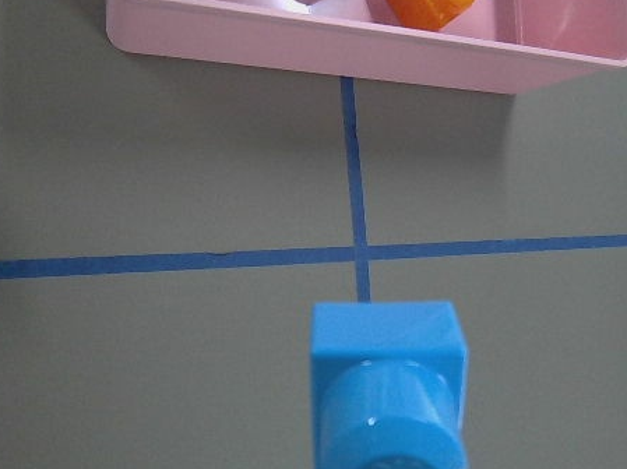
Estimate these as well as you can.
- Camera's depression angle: 67°
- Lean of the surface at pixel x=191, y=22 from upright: 4°
